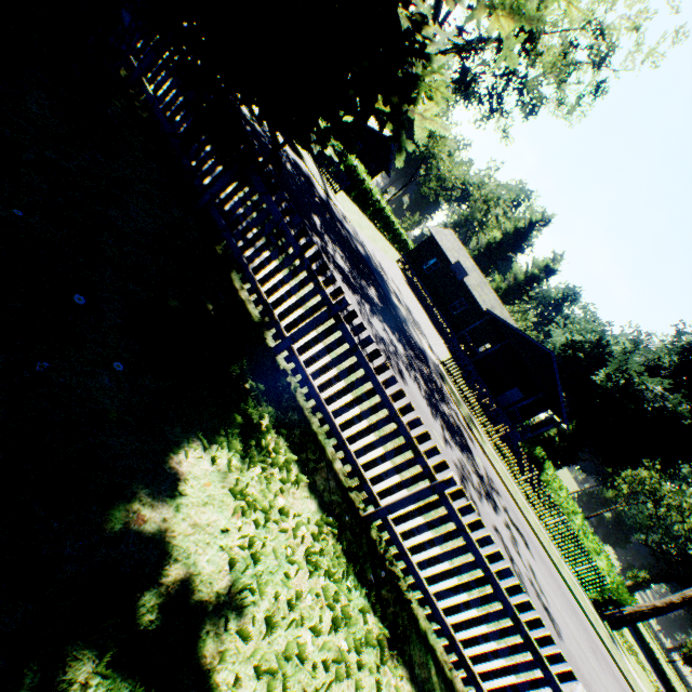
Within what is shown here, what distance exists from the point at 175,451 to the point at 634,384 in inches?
1634

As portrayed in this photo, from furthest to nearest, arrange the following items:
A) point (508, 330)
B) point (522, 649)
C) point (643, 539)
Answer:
point (643, 539), point (508, 330), point (522, 649)

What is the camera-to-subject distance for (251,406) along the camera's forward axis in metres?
3.69

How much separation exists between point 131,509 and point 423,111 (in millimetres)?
5704

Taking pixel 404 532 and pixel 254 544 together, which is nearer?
pixel 254 544

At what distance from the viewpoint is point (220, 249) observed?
5.14 meters

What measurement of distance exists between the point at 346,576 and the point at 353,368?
7.48 feet

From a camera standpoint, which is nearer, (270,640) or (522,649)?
(270,640)

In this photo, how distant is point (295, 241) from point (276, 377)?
6.05ft

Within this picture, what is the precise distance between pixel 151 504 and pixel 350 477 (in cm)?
267

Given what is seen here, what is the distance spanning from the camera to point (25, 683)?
150 centimetres

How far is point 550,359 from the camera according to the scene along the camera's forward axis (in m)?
27.5

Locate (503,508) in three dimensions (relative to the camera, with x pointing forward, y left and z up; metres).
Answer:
(12.26, -5.57, -5.77)

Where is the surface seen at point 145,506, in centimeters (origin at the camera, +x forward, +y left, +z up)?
(230, 133, -107)

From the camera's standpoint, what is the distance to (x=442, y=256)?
3488 cm

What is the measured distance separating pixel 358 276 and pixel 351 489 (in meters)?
10.1

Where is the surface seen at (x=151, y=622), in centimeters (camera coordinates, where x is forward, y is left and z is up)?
(199, 112, -159)

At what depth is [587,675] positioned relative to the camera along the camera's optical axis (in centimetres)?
935

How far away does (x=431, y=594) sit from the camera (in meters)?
4.20

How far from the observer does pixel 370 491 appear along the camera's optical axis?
14.4 ft

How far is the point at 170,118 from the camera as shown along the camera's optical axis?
5.38 meters

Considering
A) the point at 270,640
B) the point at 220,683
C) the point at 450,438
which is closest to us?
the point at 220,683

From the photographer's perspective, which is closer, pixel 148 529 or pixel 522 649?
pixel 148 529
